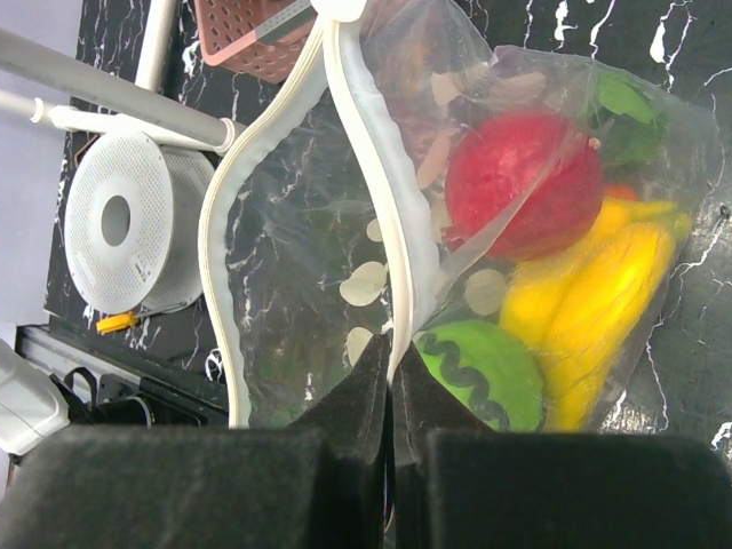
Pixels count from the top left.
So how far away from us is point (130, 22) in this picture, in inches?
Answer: 26.0 in
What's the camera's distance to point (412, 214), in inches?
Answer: 4.7 in
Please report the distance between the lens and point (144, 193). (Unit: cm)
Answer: 51.4 cm
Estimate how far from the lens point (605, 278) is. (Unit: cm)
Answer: 24.4 cm
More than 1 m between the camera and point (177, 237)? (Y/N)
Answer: N
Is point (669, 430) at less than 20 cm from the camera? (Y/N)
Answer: N
